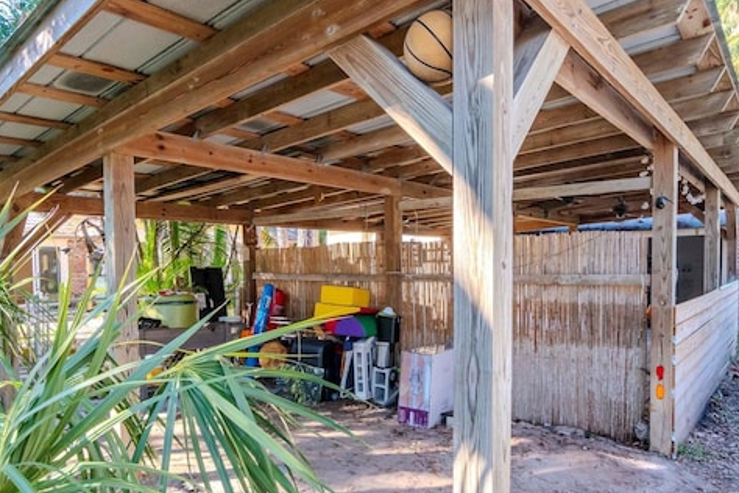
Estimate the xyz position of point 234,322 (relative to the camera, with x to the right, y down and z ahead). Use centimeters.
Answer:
(-193, 108, 694)

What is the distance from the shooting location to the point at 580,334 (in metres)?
4.61

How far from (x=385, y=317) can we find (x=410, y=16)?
4.05 metres

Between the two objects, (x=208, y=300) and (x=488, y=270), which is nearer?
(x=488, y=270)

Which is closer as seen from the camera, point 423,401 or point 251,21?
point 251,21

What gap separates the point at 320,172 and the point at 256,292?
10.9 feet

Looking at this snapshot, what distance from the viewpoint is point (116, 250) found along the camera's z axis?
3.43 m

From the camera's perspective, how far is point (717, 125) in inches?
174

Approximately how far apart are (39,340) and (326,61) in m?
1.99

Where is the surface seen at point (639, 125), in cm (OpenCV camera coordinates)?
(196, -88, 377)

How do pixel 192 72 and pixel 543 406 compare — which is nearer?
pixel 192 72

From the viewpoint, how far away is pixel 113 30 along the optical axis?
2.26 meters

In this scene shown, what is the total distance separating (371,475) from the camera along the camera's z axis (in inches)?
145

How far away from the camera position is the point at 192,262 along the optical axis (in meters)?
9.78

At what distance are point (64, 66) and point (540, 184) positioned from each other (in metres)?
5.86

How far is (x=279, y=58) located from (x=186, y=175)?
3169mm

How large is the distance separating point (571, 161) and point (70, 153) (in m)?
4.94

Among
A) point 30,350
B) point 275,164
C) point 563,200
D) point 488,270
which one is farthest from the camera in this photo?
point 563,200

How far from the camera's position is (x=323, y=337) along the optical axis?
6003mm

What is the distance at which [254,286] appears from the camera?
299 inches

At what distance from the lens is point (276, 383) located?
652 centimetres

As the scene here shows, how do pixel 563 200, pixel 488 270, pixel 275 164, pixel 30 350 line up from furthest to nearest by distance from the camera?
1. pixel 563 200
2. pixel 275 164
3. pixel 30 350
4. pixel 488 270

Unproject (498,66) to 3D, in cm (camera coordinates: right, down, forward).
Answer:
(41, -58, 165)
